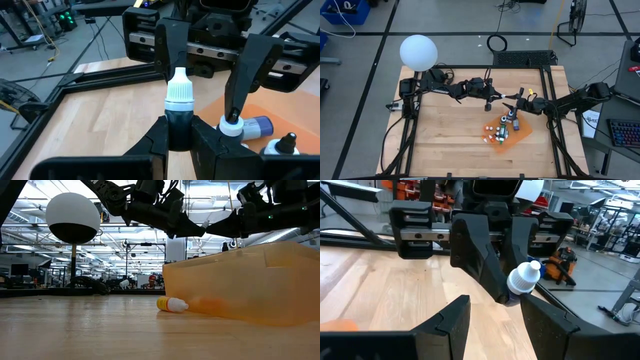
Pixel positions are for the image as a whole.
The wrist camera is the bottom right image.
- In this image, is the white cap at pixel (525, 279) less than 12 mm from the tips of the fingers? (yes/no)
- No.
